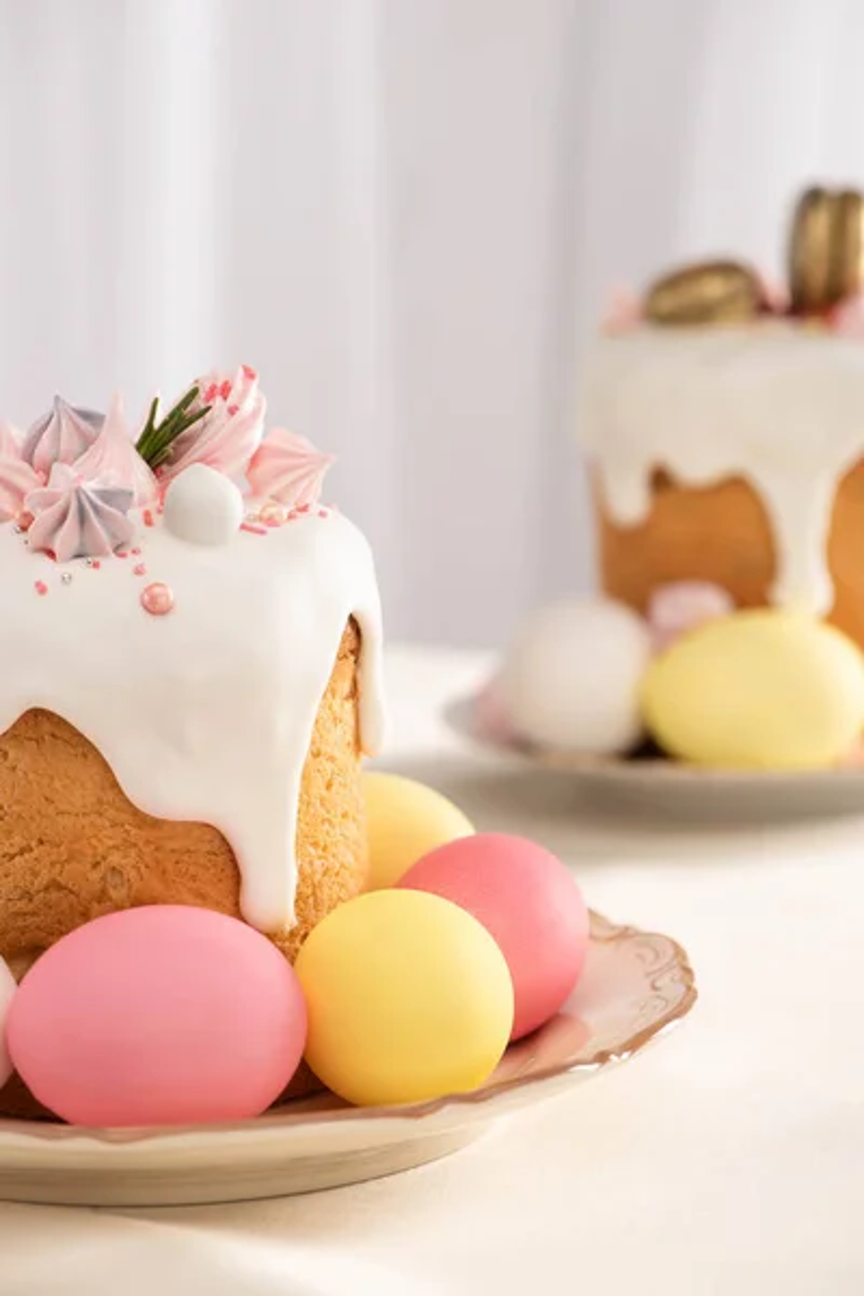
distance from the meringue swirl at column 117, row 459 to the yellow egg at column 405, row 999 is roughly 13 cm
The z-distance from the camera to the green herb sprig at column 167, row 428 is 69 cm.
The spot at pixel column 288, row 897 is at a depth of 67 cm.
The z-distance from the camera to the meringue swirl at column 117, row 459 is 67 cm.
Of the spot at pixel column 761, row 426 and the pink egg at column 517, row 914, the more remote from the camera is the spot at pixel column 761, row 426.
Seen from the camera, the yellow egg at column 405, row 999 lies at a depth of 63 cm.
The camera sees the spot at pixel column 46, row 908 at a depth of 66 cm.
